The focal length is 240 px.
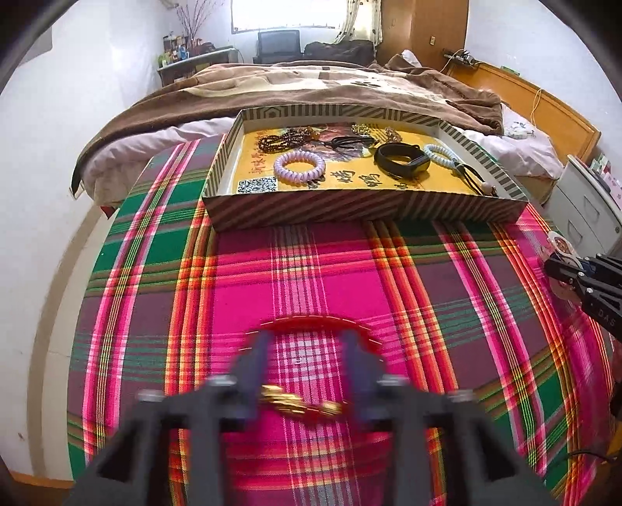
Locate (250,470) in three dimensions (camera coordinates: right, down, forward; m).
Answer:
(-0.029, 0.100, 0.088)

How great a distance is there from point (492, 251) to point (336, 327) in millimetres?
167

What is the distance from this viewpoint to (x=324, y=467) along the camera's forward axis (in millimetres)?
90

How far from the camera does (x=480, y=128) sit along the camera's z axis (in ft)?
1.937

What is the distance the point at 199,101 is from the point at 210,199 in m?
0.685

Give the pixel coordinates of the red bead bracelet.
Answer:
[306, 323]

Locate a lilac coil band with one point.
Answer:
(298,167)

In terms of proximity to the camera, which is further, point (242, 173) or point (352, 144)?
point (352, 144)

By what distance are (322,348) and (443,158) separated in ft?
0.907

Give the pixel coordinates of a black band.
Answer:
(400, 159)

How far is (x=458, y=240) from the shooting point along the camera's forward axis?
7.06 inches

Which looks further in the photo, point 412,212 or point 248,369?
point 412,212

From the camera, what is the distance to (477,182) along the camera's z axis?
0.782 ft

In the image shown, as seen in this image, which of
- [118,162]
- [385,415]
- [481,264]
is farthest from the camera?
[118,162]

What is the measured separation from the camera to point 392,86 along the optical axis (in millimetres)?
837

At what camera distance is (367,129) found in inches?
12.01

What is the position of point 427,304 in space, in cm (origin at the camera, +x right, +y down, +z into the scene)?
(8.0, 2.2, 14.4)

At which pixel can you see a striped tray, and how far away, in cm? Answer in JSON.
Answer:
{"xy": [350, 212], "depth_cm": 17.6}

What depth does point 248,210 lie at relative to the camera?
16.5 centimetres

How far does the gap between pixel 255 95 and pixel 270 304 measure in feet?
2.437

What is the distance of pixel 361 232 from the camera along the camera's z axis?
7.12 inches
